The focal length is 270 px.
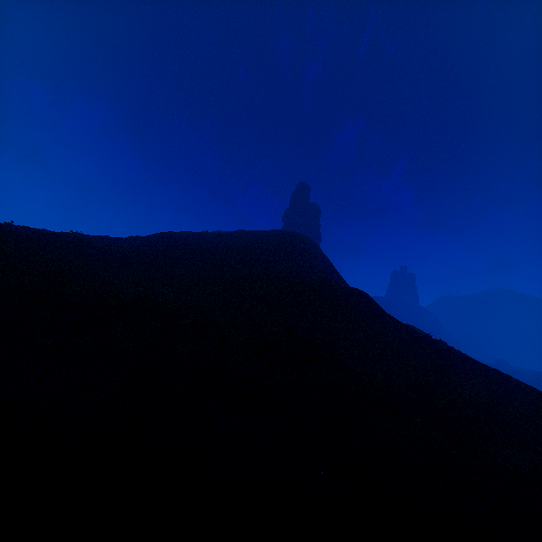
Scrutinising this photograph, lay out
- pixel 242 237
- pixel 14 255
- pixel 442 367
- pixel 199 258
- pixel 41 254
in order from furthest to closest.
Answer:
pixel 242 237
pixel 199 258
pixel 442 367
pixel 41 254
pixel 14 255

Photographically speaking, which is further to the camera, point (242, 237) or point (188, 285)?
point (242, 237)

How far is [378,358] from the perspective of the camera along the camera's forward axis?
23516 mm

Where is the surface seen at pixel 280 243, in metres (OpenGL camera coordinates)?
(1.51, 4.26, -41.97)

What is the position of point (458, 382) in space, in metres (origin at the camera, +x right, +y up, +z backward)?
(15.10, -8.96, -21.81)

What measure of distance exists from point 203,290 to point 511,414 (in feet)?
79.7

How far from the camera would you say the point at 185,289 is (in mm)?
24406

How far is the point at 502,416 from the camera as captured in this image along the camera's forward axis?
17859mm

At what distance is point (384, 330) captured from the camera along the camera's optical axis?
26.3m

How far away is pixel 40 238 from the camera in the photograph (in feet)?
75.7

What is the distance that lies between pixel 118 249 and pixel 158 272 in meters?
6.42

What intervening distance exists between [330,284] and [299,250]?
1544 centimetres

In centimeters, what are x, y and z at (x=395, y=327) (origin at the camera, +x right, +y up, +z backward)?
(1261, -569, -2736)

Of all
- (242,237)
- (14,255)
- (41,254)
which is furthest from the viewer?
(242,237)

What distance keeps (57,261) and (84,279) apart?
18.5 ft

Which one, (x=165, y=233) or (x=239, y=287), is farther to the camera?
(x=165, y=233)

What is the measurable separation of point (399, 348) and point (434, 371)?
316 centimetres

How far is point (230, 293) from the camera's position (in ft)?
76.0

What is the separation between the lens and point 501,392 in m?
22.3

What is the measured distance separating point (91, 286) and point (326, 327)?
1690 centimetres

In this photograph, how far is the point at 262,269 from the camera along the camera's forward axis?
1251 inches

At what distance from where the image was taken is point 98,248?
27328mm

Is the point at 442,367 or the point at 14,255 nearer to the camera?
the point at 14,255
